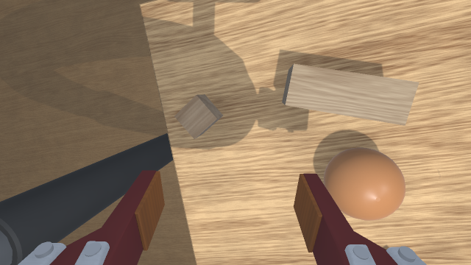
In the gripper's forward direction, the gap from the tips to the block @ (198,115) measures 3 inches.
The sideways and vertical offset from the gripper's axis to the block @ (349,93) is 3 inches right and 1 inch up.
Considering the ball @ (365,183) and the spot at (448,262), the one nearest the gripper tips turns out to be the ball @ (365,183).
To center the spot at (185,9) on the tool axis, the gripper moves 2 inches left and 4 inches up.
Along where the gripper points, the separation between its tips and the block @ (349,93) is 2 inches.
